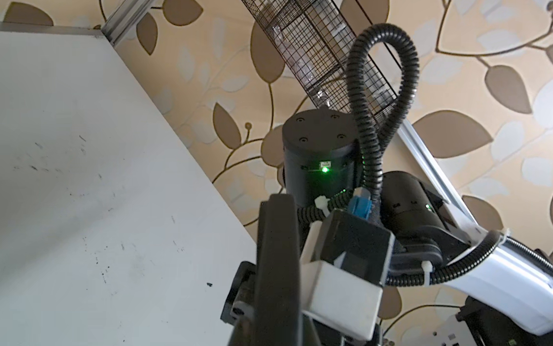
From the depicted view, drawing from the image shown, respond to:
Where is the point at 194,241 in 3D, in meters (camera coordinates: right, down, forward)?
(-0.152, 0.117, 0.610)

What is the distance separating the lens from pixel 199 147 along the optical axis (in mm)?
806

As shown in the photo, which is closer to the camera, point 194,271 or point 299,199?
point 299,199

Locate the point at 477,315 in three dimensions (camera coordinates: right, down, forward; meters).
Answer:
(0.254, 0.167, 0.424)

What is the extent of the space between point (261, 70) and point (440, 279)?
0.56 metres

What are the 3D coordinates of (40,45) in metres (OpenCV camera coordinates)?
(-0.407, -0.206, 0.545)

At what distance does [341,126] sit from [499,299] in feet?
0.77

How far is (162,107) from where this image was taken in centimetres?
79.9

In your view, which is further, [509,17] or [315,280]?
[509,17]

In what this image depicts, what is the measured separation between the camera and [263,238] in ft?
0.28

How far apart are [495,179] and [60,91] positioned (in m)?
0.82

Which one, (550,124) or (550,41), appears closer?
(550,41)

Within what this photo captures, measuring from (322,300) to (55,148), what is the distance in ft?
1.59

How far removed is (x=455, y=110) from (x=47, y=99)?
72.8 centimetres

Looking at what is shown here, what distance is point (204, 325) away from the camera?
533 mm

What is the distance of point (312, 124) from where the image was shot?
250 mm

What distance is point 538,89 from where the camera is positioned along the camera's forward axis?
1.962ft

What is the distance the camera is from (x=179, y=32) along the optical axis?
73.5cm

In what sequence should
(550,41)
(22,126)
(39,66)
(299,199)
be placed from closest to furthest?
(299,199) → (22,126) → (39,66) → (550,41)

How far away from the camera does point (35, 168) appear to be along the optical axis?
435mm

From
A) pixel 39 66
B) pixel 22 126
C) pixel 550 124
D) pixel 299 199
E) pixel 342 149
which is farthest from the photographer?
pixel 550 124

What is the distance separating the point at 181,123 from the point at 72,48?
0.27 meters

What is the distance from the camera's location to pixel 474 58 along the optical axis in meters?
0.61
